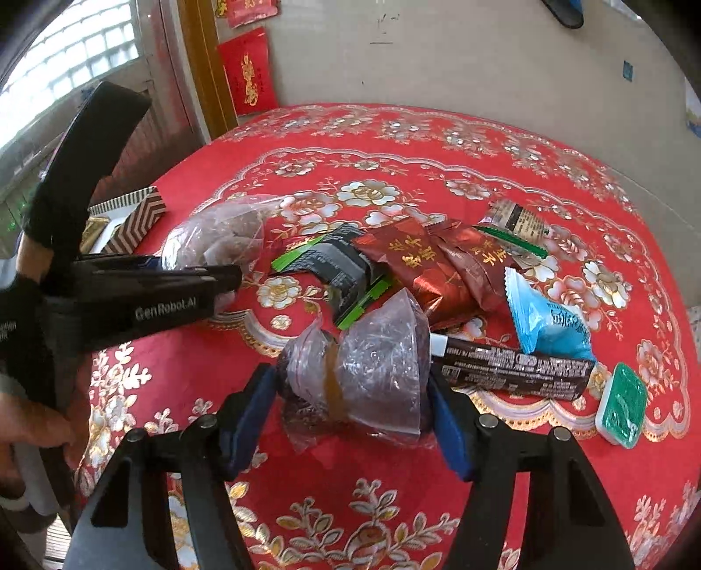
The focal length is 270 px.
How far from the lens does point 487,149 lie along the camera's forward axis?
31.5 cm

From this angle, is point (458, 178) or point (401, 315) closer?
point (401, 315)

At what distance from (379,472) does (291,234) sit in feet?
0.605

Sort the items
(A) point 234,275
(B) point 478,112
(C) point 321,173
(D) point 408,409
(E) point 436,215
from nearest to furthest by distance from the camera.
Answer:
(D) point 408,409 → (A) point 234,275 → (E) point 436,215 → (C) point 321,173 → (B) point 478,112

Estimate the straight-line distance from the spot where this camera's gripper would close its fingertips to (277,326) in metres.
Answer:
0.060

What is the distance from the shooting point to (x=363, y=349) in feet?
0.328

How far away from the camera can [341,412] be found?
0.099 metres

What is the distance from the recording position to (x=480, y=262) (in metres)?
0.154

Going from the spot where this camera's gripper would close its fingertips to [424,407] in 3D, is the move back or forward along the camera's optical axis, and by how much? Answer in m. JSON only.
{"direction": "back", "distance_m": 0.038}

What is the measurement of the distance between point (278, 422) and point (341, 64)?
671mm

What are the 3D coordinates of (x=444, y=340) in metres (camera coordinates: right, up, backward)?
(0.049, -0.022, -0.128)

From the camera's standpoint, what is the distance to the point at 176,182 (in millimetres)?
339

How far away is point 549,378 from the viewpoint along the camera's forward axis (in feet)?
0.365

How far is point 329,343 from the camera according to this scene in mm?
109

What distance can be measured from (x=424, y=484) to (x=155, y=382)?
176 millimetres

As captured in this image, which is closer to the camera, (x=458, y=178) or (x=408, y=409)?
(x=408, y=409)

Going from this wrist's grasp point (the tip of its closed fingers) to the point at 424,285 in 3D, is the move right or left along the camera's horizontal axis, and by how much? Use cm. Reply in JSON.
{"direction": "right", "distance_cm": 4.1}

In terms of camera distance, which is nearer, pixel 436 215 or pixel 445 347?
pixel 445 347

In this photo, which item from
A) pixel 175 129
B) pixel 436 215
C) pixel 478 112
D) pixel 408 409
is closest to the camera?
pixel 408 409

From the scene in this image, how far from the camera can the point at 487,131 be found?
14.62 inches

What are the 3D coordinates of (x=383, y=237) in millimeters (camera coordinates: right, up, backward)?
(22, 36, -163)

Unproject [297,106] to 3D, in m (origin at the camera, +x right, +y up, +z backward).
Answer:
(-0.122, 0.467, -0.539)

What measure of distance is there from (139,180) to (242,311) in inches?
24.49

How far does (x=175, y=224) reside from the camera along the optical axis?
257 millimetres

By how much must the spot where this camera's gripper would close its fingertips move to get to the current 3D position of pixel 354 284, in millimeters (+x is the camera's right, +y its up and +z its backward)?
(3, 43, -23)

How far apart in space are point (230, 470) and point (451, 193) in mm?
275

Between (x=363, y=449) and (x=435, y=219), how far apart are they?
18.6 centimetres
